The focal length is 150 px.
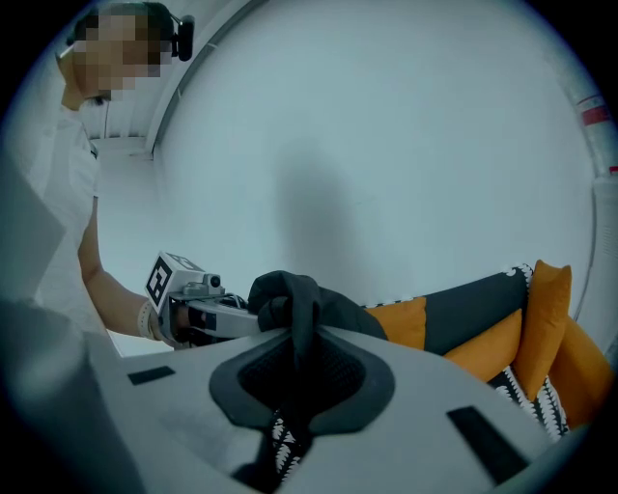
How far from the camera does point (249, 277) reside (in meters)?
0.771

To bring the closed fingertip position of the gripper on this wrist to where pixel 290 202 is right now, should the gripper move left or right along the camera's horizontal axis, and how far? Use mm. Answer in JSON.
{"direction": "left", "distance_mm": 68}

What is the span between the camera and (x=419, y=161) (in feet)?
1.101

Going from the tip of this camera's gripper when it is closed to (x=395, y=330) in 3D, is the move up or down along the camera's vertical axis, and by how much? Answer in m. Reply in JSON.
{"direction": "down", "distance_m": 0.167}

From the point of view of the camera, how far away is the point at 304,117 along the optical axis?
0.446 meters

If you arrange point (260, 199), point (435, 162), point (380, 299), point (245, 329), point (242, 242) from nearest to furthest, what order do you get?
point (245, 329)
point (435, 162)
point (380, 299)
point (260, 199)
point (242, 242)

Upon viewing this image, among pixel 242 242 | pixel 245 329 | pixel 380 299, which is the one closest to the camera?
pixel 245 329

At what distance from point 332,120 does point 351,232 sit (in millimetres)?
407

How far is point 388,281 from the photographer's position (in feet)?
1.549

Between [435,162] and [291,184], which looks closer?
[435,162]

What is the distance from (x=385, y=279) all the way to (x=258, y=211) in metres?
0.602

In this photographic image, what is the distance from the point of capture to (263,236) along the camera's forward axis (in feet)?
2.163

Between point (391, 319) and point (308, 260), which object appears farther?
point (308, 260)

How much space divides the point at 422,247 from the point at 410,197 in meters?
0.162

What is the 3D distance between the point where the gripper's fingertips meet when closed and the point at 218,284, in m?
0.182

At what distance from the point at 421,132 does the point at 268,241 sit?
0.703 m

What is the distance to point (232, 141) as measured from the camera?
630 mm

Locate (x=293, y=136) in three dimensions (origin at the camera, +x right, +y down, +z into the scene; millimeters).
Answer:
(-62, -441, 489)

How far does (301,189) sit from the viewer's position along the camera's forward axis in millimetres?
533

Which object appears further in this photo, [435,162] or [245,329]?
[435,162]

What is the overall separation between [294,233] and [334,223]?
17.3cm

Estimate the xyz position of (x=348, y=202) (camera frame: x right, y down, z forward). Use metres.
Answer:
(0.132, -0.157, 0.470)

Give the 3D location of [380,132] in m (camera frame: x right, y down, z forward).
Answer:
(0.227, -0.366, 0.360)

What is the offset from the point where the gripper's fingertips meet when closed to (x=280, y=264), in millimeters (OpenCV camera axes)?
(-123, 21, 553)

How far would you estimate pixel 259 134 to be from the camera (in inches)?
21.66

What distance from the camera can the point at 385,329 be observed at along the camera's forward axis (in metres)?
0.344

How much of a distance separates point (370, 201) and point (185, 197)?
110.5 cm
